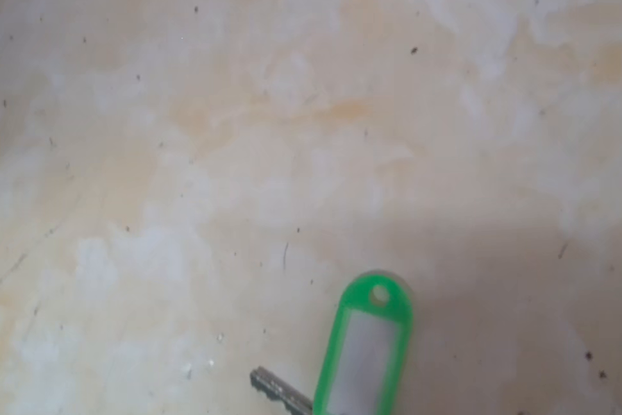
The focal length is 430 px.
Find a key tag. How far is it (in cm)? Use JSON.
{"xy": [365, 352], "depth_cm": 13.0}
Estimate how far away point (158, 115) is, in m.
0.167
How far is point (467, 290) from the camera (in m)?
0.130
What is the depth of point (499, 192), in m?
0.133
